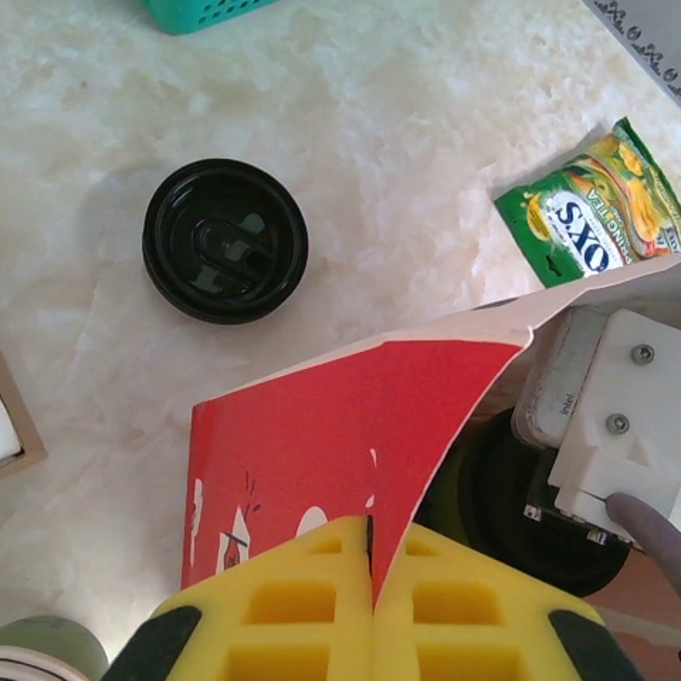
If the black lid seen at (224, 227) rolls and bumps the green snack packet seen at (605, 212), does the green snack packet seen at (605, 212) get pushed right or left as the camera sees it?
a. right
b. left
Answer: a.
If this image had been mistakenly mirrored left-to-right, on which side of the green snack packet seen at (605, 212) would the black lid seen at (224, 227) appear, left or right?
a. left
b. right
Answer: b.
